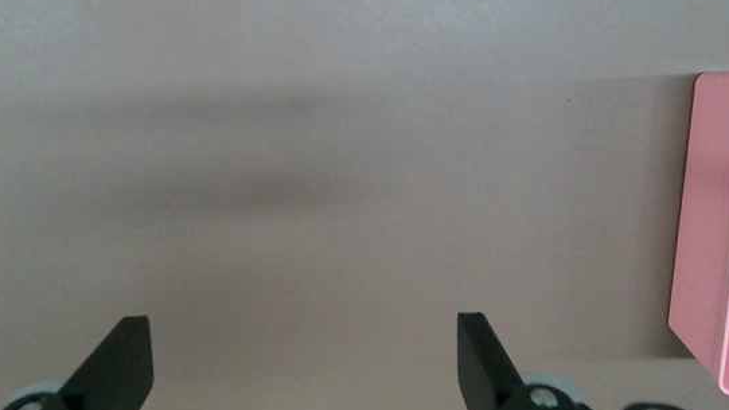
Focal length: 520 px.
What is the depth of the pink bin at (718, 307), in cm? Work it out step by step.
True size: about 31.0 cm
Opposite edges: (718, 73), (718, 383)
Size in pixels = 383 - 73 = 310 px
Distance from the camera = focal length * true size / size in pixels = 520 * 31.0 / 310 = 52.0 cm
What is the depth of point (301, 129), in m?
0.576
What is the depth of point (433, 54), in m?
0.559
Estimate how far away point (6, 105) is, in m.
0.580
